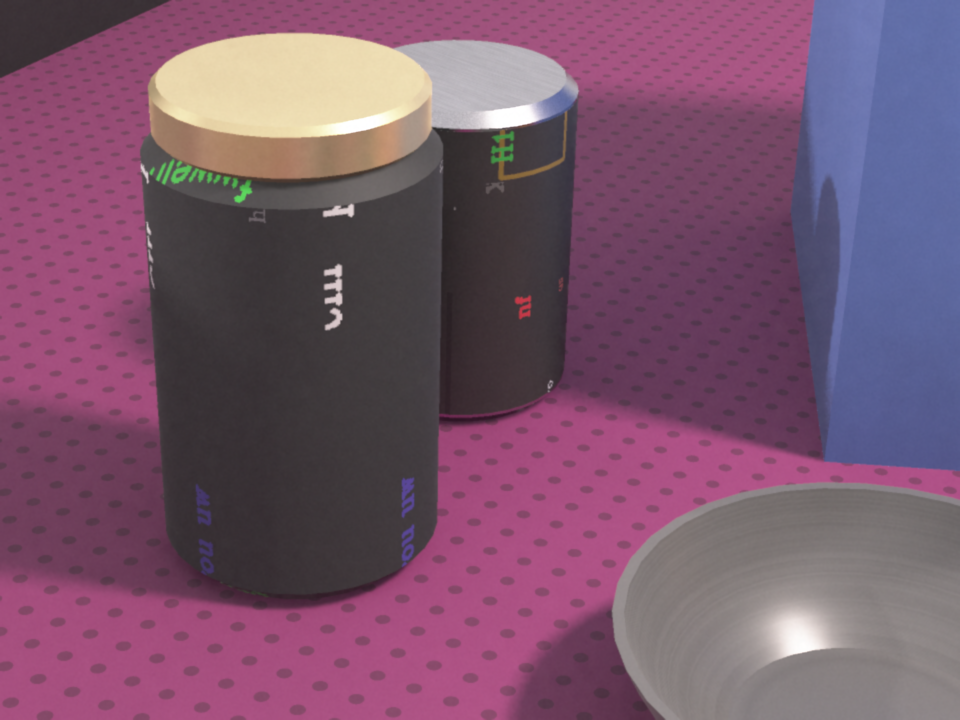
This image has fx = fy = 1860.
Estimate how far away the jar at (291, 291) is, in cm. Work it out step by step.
Physical span ≈ 15.8 cm
Endpoints: (291, 33), (291, 598)
Span in the image = 598 − 33 = 565 px
Depth = focal length × physical span / span in the image = 1860 × 15.8 / 565 = 52.0 cm
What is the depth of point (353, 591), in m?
0.54
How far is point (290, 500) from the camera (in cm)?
50.9
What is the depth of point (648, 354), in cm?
66.6
